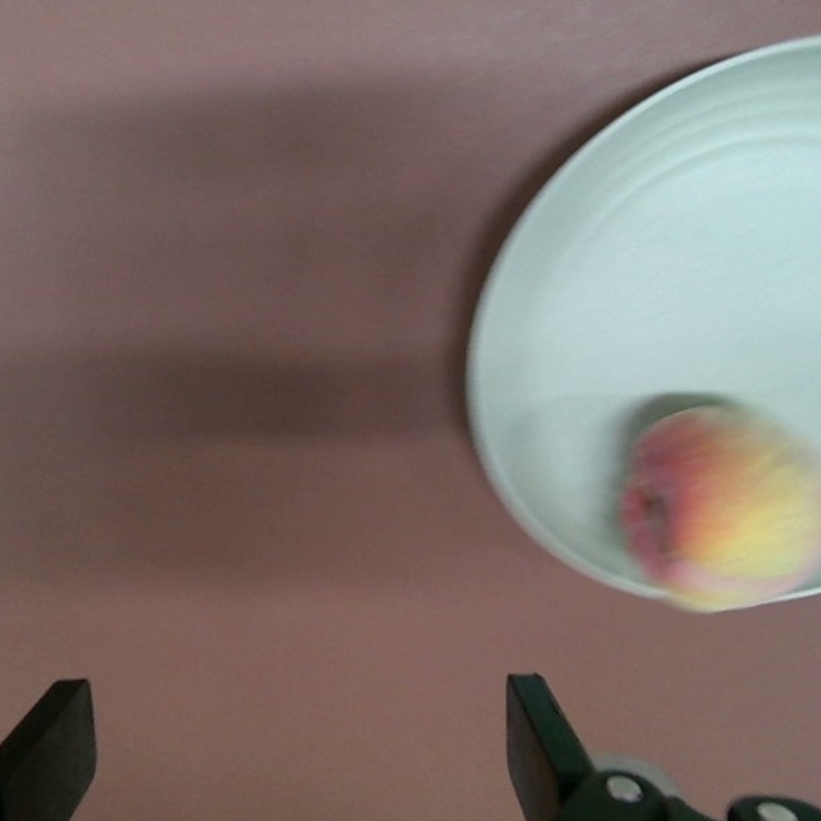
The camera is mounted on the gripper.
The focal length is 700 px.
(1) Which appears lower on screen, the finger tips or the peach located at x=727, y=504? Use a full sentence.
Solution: The finger tips are lower in the photo.
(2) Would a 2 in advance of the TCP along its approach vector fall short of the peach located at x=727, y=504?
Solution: Yes
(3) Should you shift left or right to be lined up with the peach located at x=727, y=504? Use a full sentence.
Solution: To center on the peach located at x=727, y=504, the arm must translate right.
